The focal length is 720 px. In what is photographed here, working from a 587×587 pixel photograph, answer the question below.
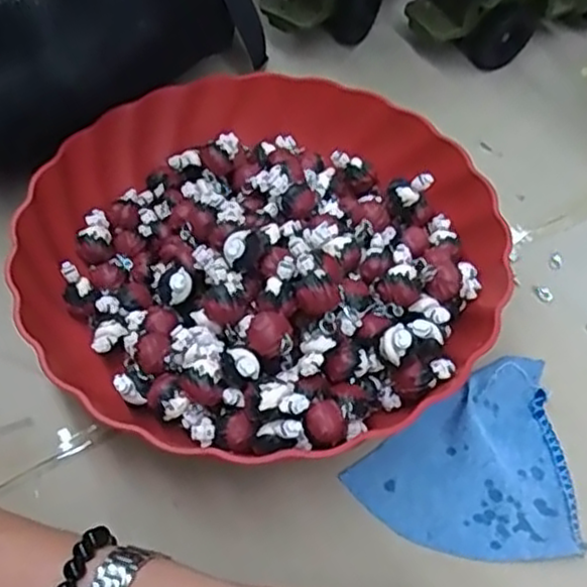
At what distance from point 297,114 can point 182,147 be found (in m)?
0.072

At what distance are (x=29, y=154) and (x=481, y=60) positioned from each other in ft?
1.045

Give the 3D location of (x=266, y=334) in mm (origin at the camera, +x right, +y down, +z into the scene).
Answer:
(-12, 18, 307)

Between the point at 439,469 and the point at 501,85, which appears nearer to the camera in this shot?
the point at 439,469

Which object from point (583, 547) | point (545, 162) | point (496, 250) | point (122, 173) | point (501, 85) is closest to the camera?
point (583, 547)

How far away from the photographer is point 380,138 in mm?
432

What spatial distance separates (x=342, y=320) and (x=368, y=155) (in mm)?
140

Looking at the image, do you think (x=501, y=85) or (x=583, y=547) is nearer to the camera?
(x=583, y=547)

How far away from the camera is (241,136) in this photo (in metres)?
0.446

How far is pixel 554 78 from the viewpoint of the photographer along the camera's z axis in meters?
0.537

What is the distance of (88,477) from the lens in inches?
13.21

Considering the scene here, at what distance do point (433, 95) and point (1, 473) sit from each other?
14.68 inches

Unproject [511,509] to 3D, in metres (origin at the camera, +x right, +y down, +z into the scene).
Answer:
(0.101, 0.100, 0.327)

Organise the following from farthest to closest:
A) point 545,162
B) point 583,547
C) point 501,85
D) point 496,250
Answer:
point 501,85 → point 545,162 → point 496,250 → point 583,547

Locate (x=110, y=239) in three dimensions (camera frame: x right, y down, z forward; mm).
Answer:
(-102, -30, 398)

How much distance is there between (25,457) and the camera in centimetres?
33.7

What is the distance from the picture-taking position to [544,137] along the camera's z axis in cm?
49.1

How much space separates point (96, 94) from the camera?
404mm

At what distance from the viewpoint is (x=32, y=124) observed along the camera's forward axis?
40.2cm

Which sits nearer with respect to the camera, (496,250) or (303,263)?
(303,263)

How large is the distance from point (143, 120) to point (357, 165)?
128 millimetres

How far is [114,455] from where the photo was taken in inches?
13.40
